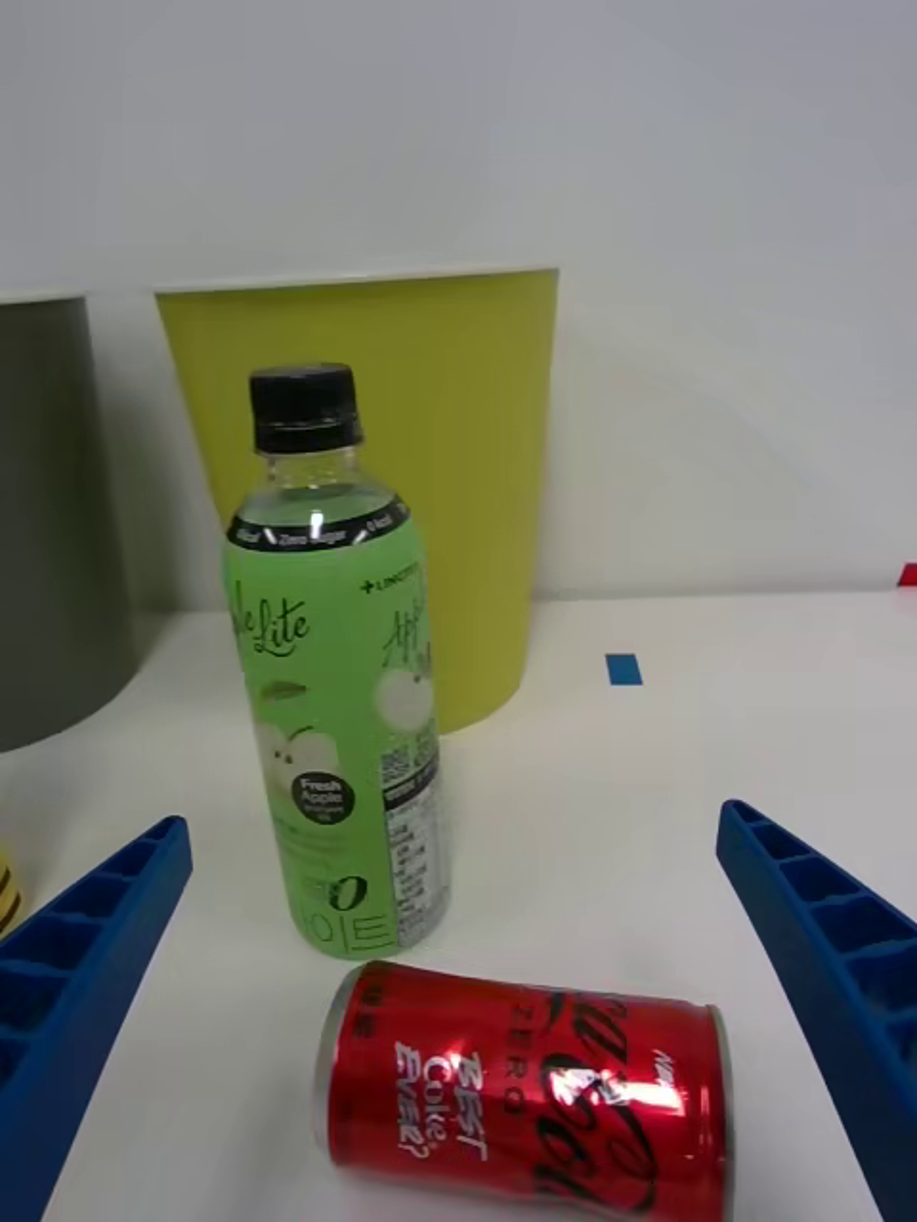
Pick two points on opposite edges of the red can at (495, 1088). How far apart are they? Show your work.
Real span ≈ 10.3 cm
Endpoints: (317, 1065), (728, 1120)
Span in pixels = √((728 - 317)² + (1120 - 1065)²) = 415 px
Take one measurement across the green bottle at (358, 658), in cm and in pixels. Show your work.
Real span ≈ 5.7 cm
Endpoints: (246, 672), (427, 650)
Span in pixels = √((427 - 246)² + (672 - 650)²) = 182 px
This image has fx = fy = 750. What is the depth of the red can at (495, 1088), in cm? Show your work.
Distance from the camera = focal length · real span / span in pixels = 750 · 10.3 / 415 = 18.6 cm
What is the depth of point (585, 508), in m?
0.538
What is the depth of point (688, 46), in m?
0.413
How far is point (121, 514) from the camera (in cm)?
54.5
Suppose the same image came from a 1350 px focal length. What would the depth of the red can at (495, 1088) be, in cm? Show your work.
Distance from the camera = focal length · real span / span in pixels = 1350 · 10.3 / 415 = 33.5 cm
